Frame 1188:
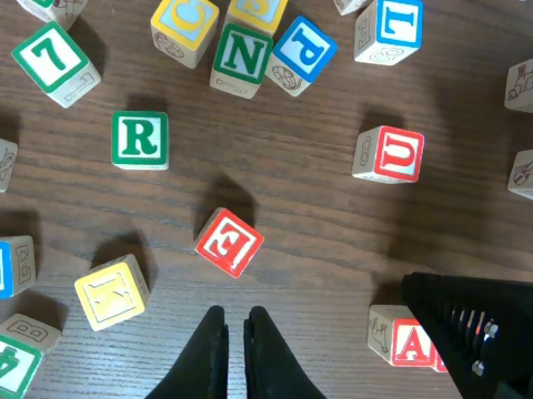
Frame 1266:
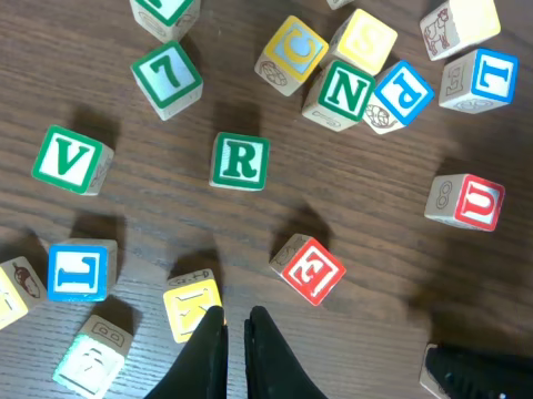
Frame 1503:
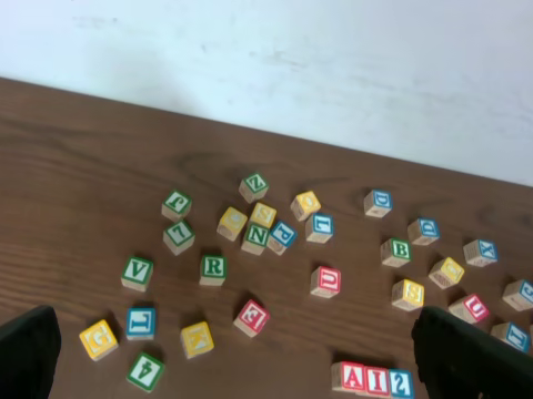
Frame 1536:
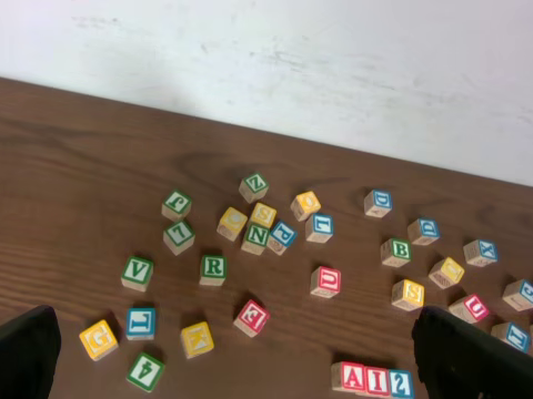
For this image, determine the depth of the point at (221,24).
Roughly 46.7cm
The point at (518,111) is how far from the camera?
Roughly 58.0cm
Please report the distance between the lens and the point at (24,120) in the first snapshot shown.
Roughly 20.4cm
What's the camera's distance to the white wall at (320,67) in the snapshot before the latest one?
Roughly 51.9cm
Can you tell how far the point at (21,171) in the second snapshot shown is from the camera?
Roughly 20.4cm
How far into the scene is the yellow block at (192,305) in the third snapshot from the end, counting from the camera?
Roughly 19.8cm
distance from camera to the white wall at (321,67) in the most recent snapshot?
Roughly 51.9cm
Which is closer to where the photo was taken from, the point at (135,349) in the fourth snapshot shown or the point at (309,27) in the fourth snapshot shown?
The point at (135,349) in the fourth snapshot shown
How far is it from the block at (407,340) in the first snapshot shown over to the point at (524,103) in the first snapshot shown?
Roughly 18.3cm
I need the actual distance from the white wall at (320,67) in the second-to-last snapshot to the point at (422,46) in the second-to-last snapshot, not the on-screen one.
Roughly 13.2cm
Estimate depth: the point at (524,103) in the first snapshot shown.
Roughly 26.6cm
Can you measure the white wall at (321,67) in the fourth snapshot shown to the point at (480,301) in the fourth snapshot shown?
Roughly 39.9cm
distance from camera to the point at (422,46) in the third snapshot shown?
Roughly 49.0cm
